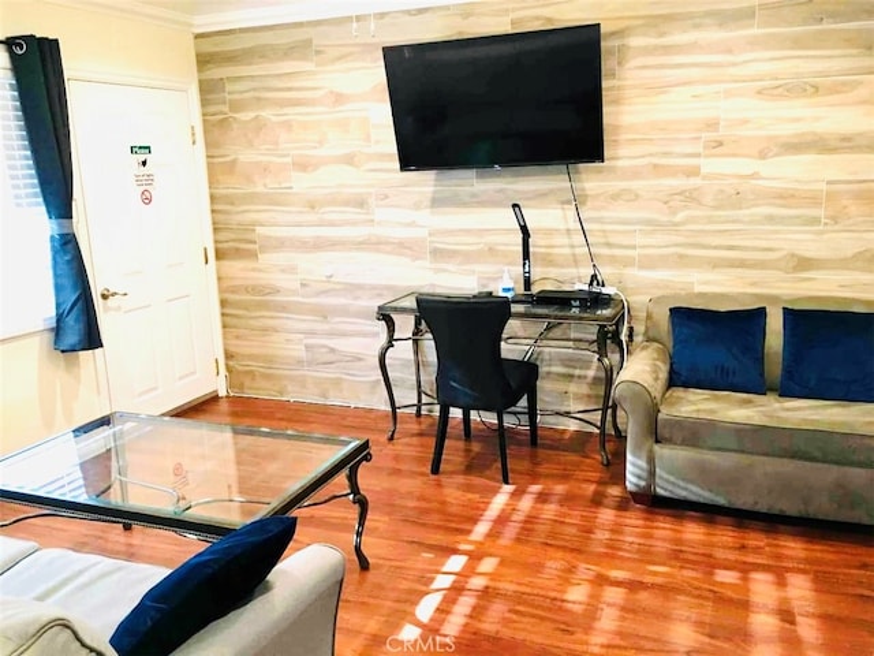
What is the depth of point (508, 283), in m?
4.105
